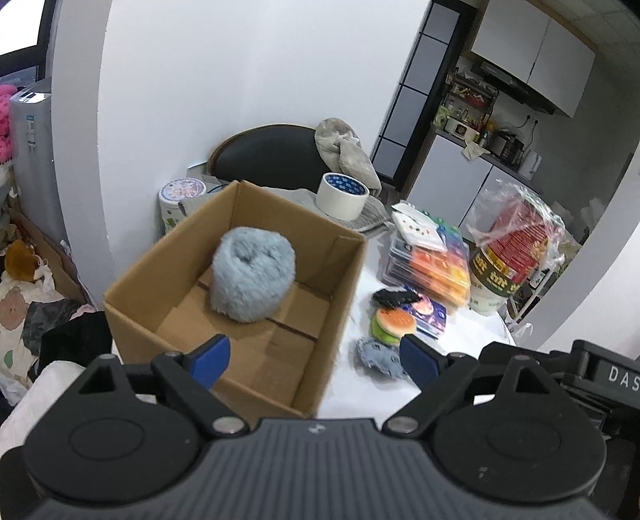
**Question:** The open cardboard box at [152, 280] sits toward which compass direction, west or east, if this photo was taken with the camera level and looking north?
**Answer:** West

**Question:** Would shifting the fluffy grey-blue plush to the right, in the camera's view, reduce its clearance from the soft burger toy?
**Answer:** Yes

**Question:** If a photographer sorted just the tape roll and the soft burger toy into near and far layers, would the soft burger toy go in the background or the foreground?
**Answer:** The foreground

